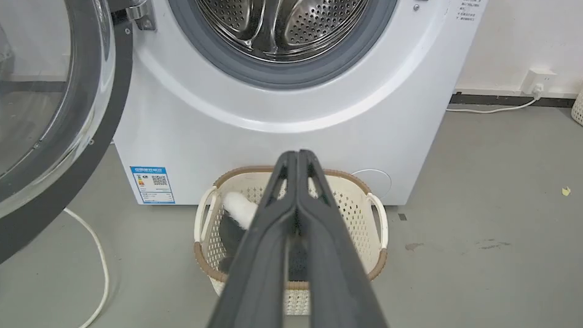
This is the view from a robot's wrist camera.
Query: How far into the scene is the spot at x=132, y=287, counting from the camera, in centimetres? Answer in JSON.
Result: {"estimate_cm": 57.8}
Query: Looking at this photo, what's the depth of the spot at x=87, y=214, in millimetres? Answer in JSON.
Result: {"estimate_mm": 703}
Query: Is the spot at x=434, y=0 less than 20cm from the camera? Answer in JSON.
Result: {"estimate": false}
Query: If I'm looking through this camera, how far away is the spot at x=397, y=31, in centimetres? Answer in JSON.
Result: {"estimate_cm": 45.7}
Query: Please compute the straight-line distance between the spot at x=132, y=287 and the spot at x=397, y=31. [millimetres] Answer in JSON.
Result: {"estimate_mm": 646}
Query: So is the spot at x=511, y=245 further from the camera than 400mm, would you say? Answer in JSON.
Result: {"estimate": true}
